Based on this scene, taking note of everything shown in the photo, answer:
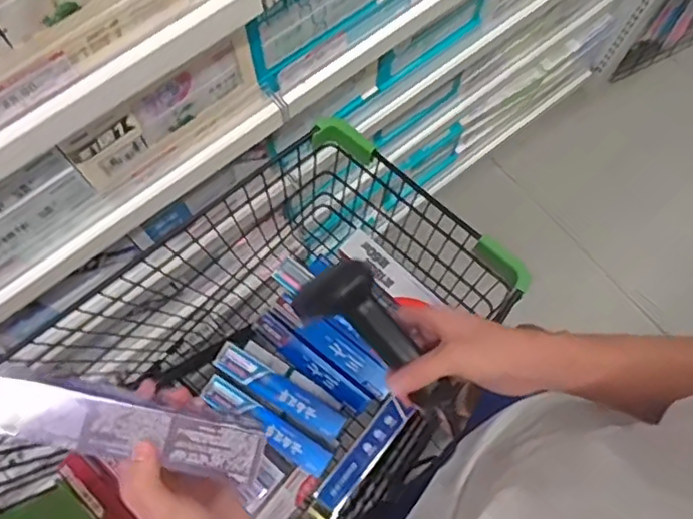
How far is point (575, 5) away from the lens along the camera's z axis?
4.299 feet

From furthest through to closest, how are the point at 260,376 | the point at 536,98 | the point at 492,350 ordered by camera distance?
the point at 536,98, the point at 260,376, the point at 492,350

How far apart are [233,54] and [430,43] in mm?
441

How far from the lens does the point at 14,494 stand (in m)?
0.780

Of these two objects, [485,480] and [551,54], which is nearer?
[485,480]

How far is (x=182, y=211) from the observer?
874mm

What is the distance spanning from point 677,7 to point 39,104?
4.641 feet

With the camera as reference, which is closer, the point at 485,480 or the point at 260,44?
the point at 485,480

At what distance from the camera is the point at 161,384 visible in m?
1.071

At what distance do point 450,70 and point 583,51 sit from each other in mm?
483

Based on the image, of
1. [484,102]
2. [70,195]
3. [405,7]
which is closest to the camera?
[70,195]

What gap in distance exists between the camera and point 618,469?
1.217 ft

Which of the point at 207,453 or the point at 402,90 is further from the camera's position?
the point at 402,90

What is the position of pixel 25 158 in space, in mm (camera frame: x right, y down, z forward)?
(-309, -97, 596)

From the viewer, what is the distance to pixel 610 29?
145.0 centimetres

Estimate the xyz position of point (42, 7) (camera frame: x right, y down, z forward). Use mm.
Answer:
(-232, -193, 473)

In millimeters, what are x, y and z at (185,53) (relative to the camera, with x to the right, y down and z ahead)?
(-162, -207, 624)

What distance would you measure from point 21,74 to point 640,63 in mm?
1565

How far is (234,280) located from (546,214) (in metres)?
0.908

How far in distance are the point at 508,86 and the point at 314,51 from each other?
0.726m

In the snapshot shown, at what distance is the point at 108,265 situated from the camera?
865 millimetres

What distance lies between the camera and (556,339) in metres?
0.495

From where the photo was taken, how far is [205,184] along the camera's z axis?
88.0 centimetres
